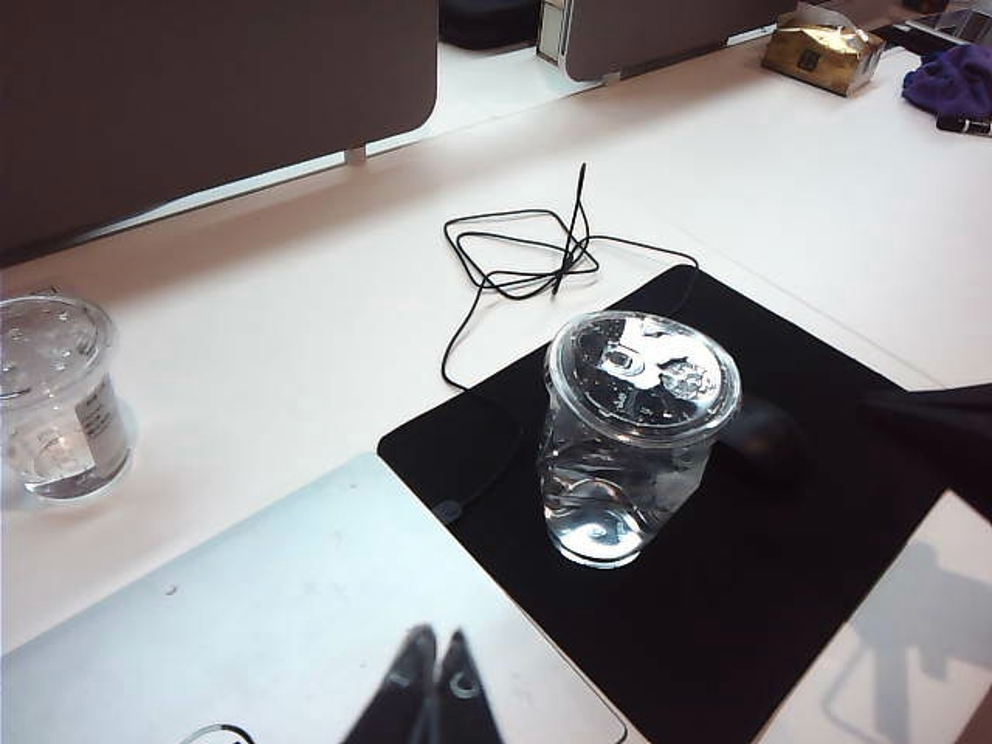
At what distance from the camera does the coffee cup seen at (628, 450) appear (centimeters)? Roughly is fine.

34 cm

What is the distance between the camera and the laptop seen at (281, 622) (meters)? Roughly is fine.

0.38 m

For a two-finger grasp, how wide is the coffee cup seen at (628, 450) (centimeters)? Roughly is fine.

9 cm

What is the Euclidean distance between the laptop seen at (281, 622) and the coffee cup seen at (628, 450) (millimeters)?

206 mm

